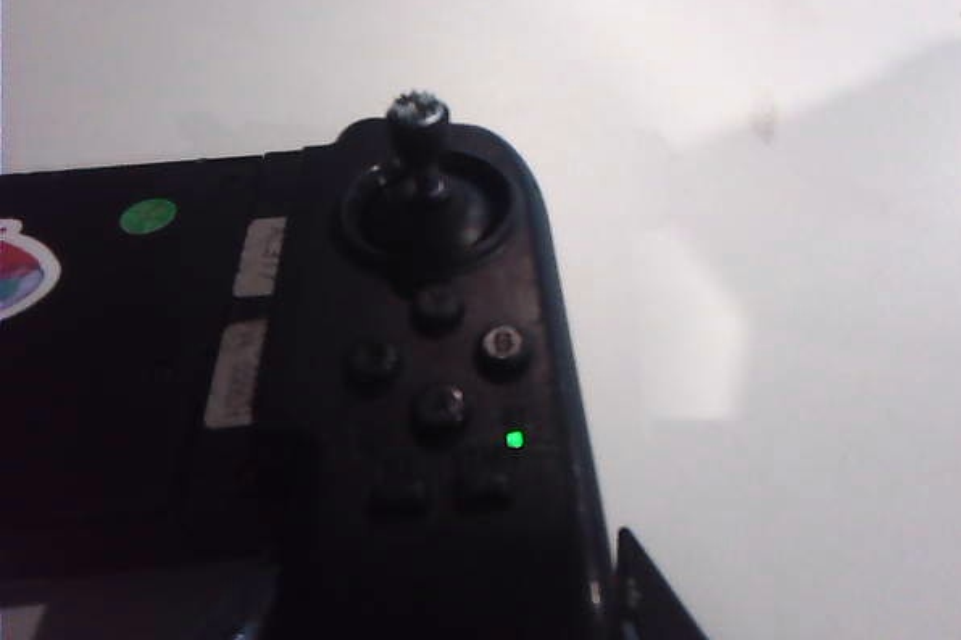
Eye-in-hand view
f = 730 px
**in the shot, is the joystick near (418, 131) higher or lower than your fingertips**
Higher

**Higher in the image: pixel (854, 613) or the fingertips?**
The fingertips

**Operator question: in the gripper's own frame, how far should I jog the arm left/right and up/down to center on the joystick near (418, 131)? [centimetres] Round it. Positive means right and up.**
-1, 4

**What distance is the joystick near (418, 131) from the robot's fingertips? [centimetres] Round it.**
6

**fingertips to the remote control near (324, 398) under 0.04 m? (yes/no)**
Yes

